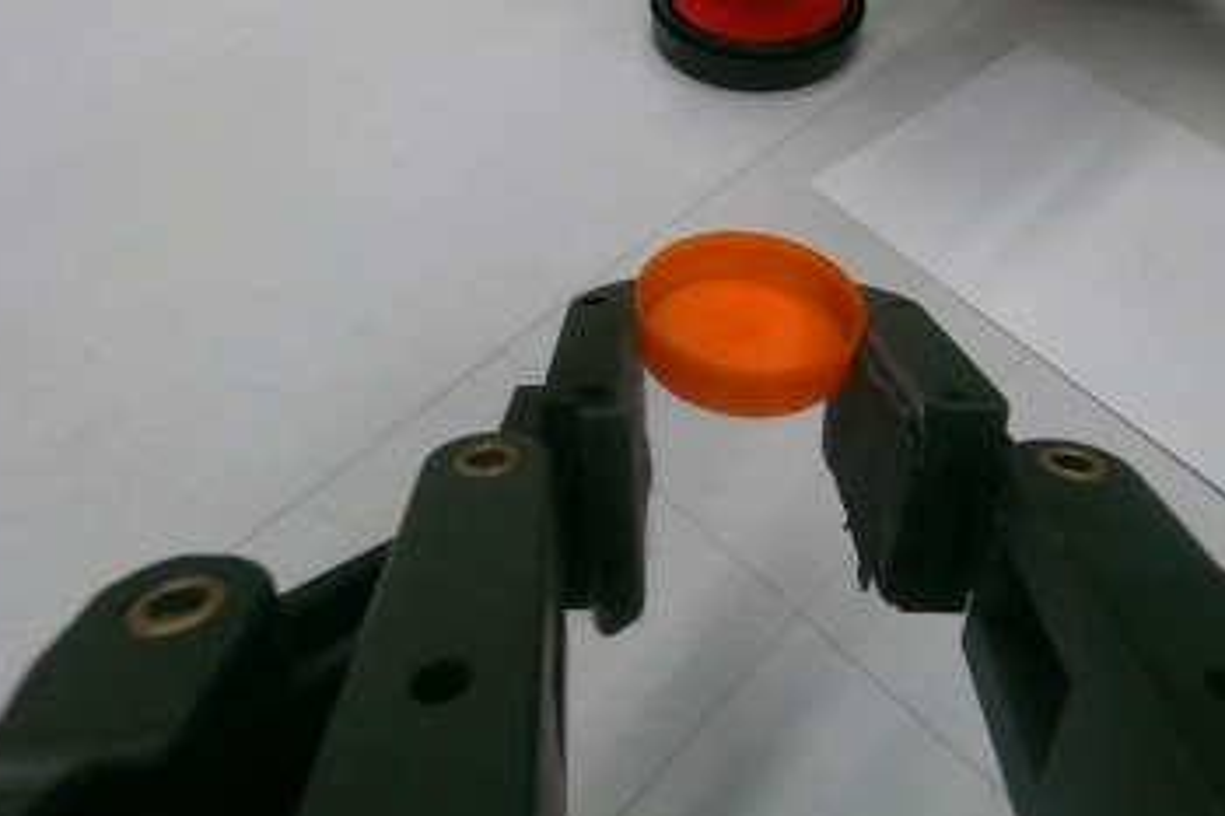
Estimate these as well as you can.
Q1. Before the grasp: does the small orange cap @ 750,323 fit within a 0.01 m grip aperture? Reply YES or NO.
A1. NO

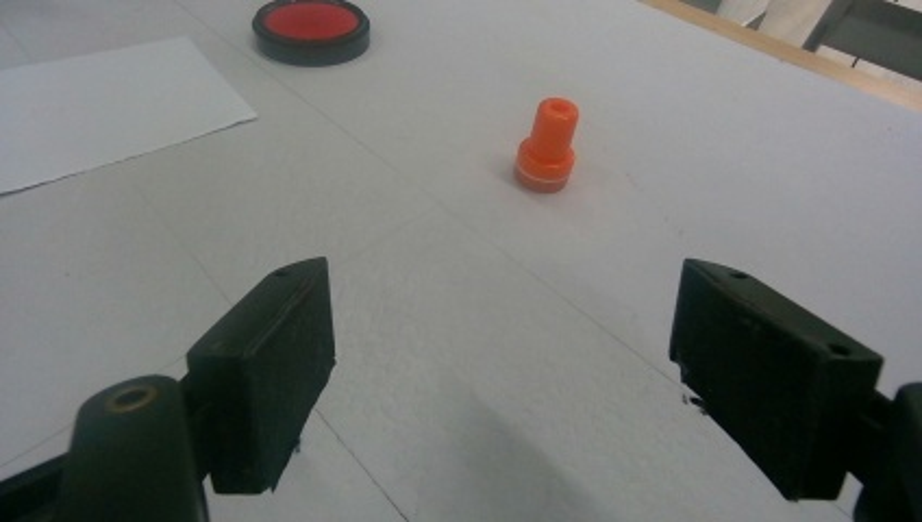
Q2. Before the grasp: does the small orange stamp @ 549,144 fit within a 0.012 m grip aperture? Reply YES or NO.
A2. NO

